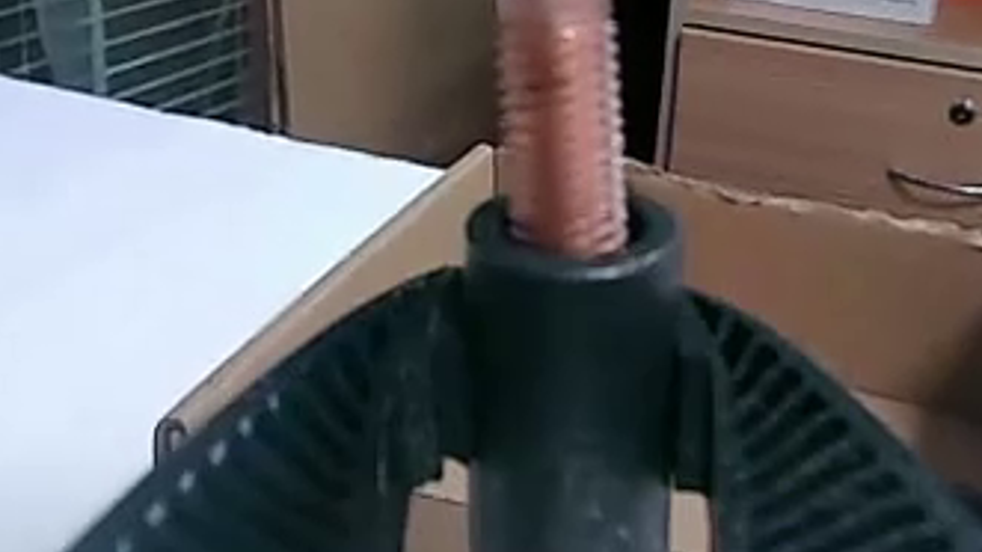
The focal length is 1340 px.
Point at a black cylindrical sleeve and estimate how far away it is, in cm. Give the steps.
Position in the image: (571, 434)
Edge pixels: (474, 414), (673, 411)
Size in pixels = sqrt((673 - 474)^2 + (414 - 411)^2) = 199 px
True size: about 1.8 cm
Depth = focal length * true size / size in pixels = 1340 * 1.8 / 199 = 12.1 cm
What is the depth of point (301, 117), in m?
0.983
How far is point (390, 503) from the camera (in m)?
0.104
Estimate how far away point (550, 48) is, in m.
0.110
